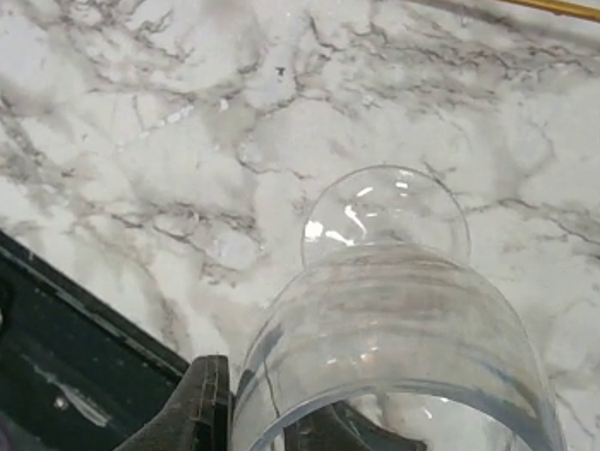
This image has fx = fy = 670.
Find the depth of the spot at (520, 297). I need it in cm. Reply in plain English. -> Measured from the camera, the spot at (520, 297) is 36.6 cm away.
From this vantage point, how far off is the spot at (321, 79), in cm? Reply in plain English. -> Looking through the camera, the spot at (321, 79) is about 41.7 cm away.
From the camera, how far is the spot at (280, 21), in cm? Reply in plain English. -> Seen from the camera, the spot at (280, 21) lies at a depth of 42.9 cm.
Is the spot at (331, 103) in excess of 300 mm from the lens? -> Yes.
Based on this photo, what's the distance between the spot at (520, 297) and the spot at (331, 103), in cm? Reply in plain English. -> The Euclidean distance from the spot at (520, 297) to the spot at (331, 103) measures 15.9 cm.
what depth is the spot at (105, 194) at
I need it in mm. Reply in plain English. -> The distance from the camera to the spot at (105, 194) is 507 mm.
